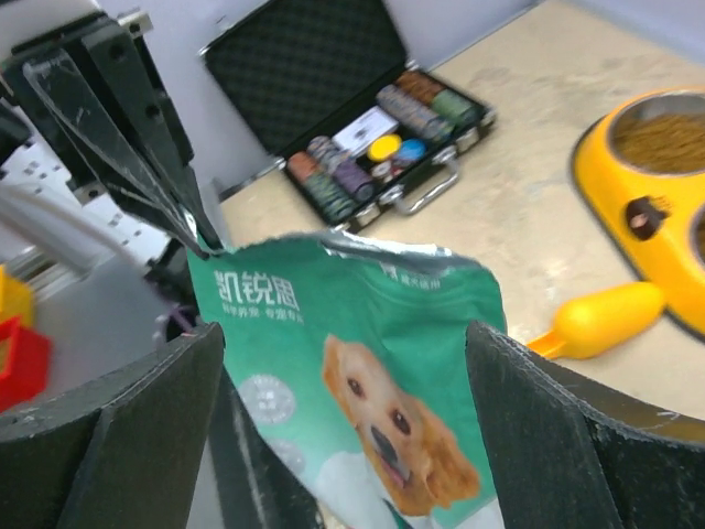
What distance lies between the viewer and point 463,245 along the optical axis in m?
0.63

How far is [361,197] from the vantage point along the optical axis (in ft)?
2.30

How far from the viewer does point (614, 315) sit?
48.1cm

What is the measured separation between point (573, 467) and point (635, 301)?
1.590 feet

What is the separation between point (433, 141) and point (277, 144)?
0.878ft

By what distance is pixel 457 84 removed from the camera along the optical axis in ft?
2.69

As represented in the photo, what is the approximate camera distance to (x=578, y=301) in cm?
50.1

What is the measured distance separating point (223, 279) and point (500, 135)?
0.56 meters

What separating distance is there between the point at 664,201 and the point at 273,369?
0.46m

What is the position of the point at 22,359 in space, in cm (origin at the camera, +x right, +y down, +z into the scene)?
(-52.8, 15.2, 74.8)

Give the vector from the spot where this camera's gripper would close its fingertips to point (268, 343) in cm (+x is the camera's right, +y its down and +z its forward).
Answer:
(-5.0, 2.2, 15.8)

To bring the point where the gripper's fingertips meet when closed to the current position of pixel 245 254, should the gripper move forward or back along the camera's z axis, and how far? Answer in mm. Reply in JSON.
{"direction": "forward", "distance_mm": 116}

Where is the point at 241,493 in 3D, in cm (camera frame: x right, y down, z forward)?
(-13.0, 26.7, 55.0)

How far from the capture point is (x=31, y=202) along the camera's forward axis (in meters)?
0.54

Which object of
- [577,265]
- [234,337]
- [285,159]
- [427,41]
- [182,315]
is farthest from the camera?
[427,41]

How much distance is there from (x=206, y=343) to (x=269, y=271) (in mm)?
138

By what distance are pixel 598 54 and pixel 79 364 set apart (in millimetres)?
960

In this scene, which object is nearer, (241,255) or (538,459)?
(538,459)

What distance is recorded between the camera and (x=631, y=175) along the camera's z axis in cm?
54.6

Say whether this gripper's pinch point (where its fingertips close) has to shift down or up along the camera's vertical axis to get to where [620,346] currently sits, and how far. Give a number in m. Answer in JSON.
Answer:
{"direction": "down", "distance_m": 0.056}

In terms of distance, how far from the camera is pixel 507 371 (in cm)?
10.7

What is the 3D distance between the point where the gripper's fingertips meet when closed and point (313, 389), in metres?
0.17

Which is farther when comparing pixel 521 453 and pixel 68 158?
pixel 68 158

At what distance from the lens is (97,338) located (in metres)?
0.79

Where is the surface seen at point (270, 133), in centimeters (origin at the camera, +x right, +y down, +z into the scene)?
(-13.8, -21.9, 80.4)

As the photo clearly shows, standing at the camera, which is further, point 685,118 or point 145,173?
point 685,118

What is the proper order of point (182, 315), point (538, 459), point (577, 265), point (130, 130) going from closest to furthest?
point (538, 459), point (130, 130), point (577, 265), point (182, 315)
